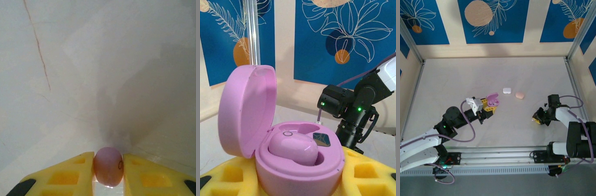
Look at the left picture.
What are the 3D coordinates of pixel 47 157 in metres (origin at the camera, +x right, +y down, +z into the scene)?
(-0.042, 0.050, 0.145)

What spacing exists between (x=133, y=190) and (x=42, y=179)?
3.3 centimetres

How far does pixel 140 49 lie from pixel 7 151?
0.618 feet

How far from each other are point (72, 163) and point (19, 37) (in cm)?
7.3

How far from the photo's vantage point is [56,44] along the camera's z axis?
0.272 feet

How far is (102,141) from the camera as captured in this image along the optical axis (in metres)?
0.098

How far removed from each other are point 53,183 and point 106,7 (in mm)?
70

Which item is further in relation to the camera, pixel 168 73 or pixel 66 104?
pixel 66 104

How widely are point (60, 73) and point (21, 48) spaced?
0.029 m

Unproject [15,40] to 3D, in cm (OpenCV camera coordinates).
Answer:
(-4.6, -3.2, 9.8)

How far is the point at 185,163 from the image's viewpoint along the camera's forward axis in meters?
0.075

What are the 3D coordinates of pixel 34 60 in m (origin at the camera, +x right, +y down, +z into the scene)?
(-0.035, -0.021, 0.097)

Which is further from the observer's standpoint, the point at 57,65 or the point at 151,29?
the point at 57,65

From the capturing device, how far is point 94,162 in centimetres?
8.4

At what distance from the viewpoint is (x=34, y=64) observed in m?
0.098

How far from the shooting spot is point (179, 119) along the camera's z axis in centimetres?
6.7

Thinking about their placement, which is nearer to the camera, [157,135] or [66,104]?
[157,135]

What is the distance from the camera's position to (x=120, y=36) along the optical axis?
0.212 ft

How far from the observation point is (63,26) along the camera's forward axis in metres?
0.076

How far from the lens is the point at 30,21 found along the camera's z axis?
0.280ft

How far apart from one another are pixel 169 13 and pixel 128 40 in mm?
16
